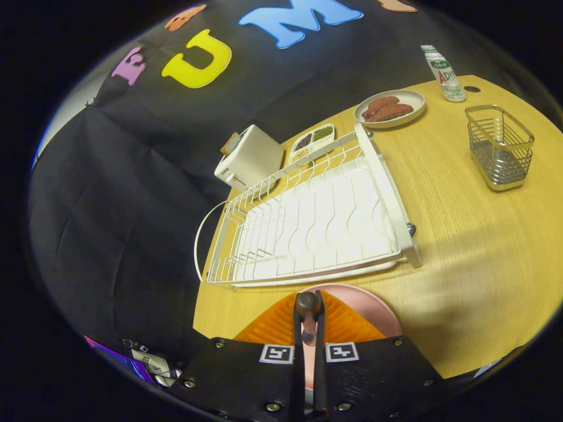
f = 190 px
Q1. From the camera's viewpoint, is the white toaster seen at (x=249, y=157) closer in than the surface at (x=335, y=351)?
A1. no

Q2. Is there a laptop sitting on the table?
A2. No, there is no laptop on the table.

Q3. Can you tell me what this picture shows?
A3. A wide-angle view from a gripper shows a wooden table with a white dish rack, a white toaster, a metal wire basket, a plate of brown food, a pink plate and a bottle, in front of a dark cloth with colourful letters.

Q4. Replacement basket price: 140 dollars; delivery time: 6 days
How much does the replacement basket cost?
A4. 140 dollars

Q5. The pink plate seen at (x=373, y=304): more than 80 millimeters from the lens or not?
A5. yes

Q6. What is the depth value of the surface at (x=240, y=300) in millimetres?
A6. around 373 millimeters

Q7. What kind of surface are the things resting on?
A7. They are resting on a light, wood-grained tabletop.

